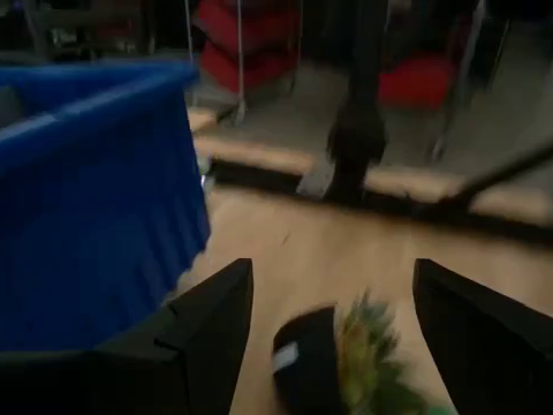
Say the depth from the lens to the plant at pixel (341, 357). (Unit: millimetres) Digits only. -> 287
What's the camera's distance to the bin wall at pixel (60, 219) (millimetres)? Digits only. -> 253
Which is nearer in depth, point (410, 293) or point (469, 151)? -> point (410, 293)
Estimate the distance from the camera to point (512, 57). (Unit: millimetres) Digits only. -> 4699
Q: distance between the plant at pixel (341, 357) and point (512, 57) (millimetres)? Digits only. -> 5773
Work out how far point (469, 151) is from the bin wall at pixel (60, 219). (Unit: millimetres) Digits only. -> 2952
